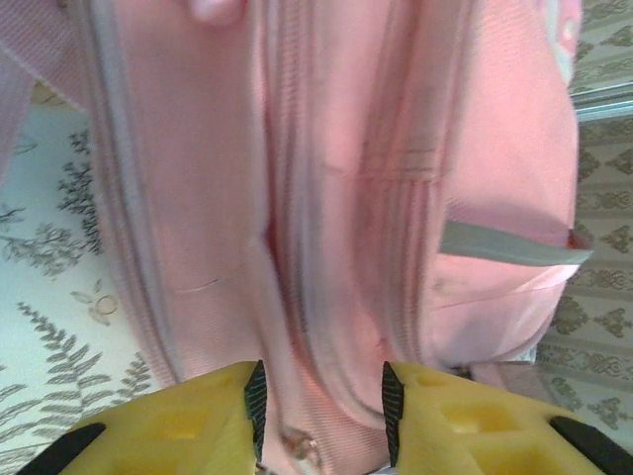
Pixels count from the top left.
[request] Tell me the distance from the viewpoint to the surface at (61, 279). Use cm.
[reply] 14.1
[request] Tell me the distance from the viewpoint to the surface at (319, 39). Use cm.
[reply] 9.3
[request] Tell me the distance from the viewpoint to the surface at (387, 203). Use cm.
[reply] 10.6
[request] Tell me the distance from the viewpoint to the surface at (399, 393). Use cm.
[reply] 8.0
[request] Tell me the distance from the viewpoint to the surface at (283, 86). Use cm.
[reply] 9.6
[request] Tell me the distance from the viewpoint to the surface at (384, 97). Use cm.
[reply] 10.6
